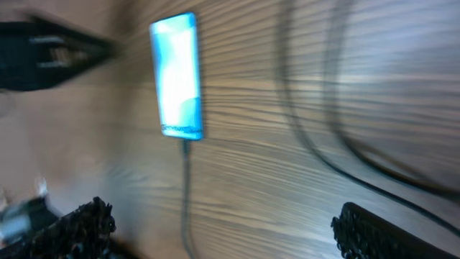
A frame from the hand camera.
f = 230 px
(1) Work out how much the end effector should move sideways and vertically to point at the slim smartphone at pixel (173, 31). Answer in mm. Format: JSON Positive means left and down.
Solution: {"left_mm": 70, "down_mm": -61}
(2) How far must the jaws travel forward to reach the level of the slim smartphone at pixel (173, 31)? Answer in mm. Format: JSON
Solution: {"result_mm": 242}
